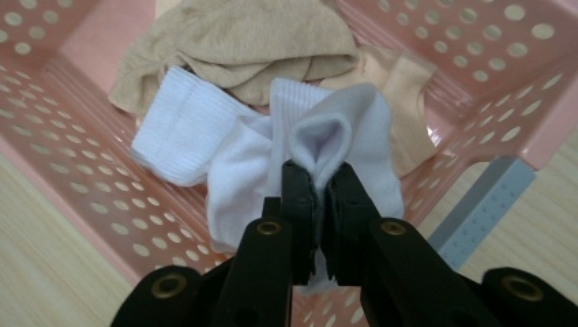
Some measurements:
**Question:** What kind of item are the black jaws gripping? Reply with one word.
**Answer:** Sock

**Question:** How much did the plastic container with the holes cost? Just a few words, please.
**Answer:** Can't tell from the photo.

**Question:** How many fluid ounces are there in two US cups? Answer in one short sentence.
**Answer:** Two US cups equal 16 US fluid ounces.

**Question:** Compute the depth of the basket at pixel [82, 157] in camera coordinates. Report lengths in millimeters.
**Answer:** 172 mm

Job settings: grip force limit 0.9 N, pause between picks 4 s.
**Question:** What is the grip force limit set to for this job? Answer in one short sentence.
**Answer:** The grip force limit is 0.9 N.

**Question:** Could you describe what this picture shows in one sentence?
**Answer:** A black gripper pinches a white sock over a pink perforated basket that also holds beige and peach-toned fabric items, on a light wood-look surface.

